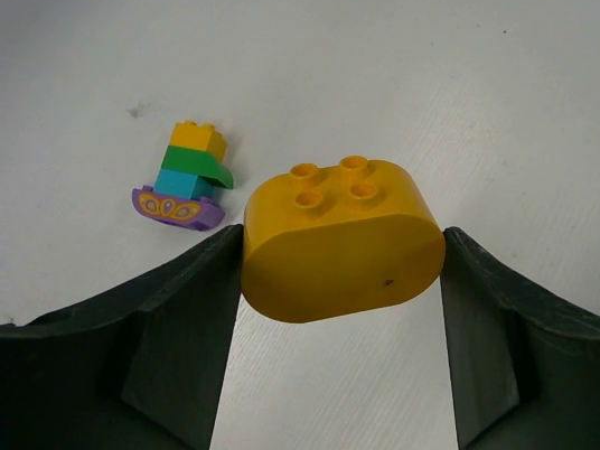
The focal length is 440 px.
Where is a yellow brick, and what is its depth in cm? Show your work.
Location: (344, 237)
Opposite edges: (244, 253), (433, 221)
Apparent size = √((433 − 244)² + (253 − 221)²) = 192 px
True size ≈ 5.3 cm
Depth = focal length × true size / apparent size = 440 × 5.3 / 192 = 12.1 cm
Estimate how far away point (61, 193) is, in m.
0.364
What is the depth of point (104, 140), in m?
0.374
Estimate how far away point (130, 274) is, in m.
0.340
